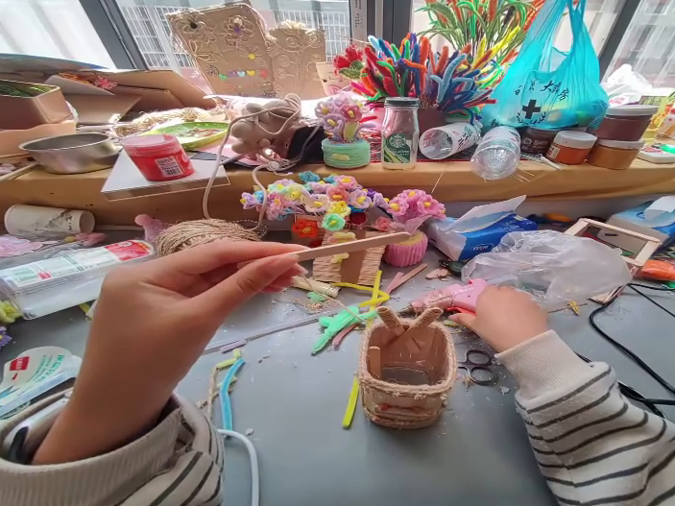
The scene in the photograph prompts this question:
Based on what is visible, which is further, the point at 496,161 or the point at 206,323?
the point at 496,161

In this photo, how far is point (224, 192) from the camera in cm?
46.6

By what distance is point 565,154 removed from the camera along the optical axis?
437mm

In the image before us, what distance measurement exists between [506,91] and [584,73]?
0.119m

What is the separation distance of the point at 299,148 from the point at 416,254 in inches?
11.07

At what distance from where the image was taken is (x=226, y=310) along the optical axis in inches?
5.98

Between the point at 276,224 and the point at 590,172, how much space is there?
0.536 meters

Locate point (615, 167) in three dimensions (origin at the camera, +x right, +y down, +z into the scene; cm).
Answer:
(45.4, -18.4, 41.8)

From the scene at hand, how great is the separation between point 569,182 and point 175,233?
1.879ft

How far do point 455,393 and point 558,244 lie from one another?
0.685 feet

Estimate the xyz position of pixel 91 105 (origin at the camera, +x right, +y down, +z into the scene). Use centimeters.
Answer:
(-63.8, -52.1, 88.4)

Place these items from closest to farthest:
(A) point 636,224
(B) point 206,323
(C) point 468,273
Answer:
(B) point 206,323
(C) point 468,273
(A) point 636,224

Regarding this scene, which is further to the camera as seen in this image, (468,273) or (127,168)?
(127,168)

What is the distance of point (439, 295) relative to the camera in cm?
36.0

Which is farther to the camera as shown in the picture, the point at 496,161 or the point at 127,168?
the point at 127,168

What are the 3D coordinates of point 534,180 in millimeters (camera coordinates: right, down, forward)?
(315, -154, 432)

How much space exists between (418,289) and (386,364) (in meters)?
0.140

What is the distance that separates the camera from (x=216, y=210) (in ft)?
1.628

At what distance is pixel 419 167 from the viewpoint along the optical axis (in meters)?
0.450

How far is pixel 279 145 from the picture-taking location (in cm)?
46.5

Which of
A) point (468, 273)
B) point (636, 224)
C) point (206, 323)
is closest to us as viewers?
point (206, 323)

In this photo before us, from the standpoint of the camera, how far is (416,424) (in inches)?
10.11

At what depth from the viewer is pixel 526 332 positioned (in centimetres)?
24.6
